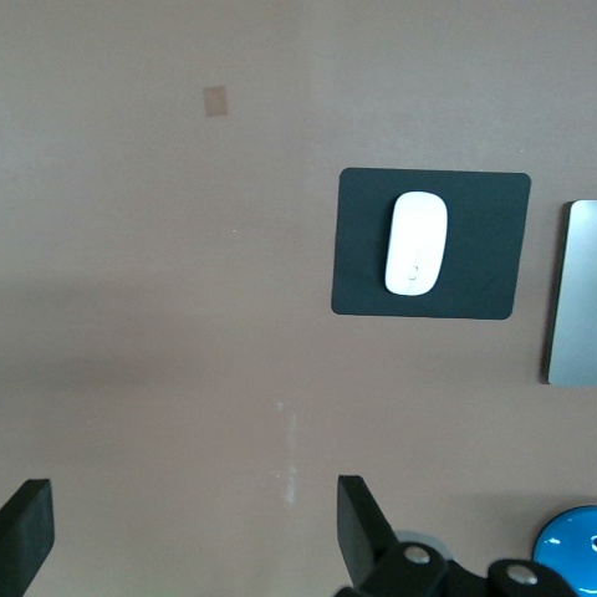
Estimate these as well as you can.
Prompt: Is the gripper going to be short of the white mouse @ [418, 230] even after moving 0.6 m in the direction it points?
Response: no

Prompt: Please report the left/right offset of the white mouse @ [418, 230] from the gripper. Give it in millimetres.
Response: right by 212 mm

